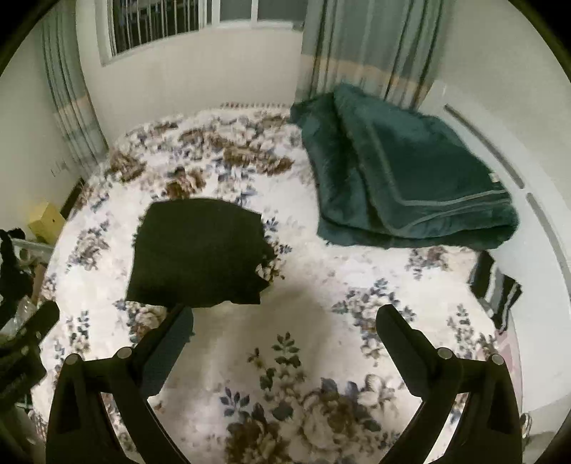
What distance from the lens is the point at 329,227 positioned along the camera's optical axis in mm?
668

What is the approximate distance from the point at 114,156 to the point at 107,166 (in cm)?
7.9

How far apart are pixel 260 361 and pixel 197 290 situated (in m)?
0.253

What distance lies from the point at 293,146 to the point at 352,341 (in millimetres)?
851

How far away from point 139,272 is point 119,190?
1.456 ft

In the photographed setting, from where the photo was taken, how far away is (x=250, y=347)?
0.513 metres

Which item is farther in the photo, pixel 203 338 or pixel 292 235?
pixel 292 235

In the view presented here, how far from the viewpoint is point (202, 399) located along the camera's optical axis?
1.380ft

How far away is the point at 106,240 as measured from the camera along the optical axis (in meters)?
0.616

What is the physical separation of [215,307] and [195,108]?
3.984ft

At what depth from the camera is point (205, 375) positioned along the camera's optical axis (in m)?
0.457

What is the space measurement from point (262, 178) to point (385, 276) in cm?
56.7

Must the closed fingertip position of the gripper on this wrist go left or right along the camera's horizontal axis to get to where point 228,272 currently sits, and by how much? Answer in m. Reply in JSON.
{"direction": "left", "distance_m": 0.152}

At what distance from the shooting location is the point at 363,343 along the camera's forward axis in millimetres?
544

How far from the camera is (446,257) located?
0.716m

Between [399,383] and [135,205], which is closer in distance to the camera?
[399,383]

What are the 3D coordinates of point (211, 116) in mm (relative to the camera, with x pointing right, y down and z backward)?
(-409, -719, -1093)

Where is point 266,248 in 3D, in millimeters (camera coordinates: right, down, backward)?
(-46, 24, -673)

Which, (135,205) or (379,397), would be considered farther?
(135,205)

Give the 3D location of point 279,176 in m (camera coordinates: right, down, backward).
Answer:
(-0.010, -0.252, -0.849)

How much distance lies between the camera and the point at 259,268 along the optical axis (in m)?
0.637

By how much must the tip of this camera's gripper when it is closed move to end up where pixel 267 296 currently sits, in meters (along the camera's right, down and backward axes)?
(-0.042, 0.116, -0.467)

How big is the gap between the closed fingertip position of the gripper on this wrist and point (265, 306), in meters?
0.474

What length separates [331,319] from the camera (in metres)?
0.575

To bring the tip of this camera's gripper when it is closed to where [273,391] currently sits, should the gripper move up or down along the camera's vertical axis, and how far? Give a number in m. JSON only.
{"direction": "down", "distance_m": 0.333}
